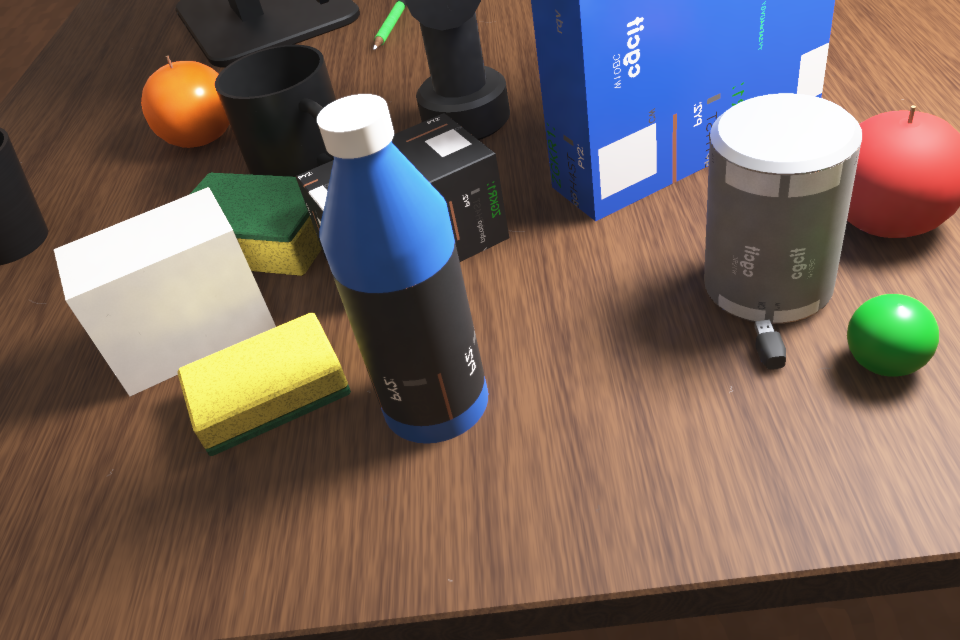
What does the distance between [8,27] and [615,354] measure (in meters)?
4.157

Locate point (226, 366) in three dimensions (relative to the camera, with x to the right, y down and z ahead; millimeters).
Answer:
(-149, 27, 485)

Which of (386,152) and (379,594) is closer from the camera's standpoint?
(386,152)

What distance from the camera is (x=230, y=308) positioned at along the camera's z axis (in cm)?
51.4

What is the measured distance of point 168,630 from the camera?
1.291 ft

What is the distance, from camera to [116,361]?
0.497 metres

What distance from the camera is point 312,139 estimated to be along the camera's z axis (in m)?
0.634

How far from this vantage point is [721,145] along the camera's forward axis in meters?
0.424

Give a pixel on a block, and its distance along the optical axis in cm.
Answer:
(163, 290), 48.5 cm

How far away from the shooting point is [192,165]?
2.346 ft

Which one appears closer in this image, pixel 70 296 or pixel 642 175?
pixel 70 296

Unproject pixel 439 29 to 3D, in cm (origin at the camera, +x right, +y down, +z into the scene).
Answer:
(-3.0, -21.4, 60.9)

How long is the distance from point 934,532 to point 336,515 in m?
0.283

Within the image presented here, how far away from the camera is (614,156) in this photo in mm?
545

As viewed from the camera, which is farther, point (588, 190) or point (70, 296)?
point (588, 190)

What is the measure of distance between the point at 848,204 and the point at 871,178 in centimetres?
5.5

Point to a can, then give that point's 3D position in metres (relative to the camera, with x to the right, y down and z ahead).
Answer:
(778, 205), at (0.150, -0.058, 0.416)

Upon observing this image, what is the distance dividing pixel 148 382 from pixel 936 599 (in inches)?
47.93

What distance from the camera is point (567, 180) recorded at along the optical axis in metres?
0.580
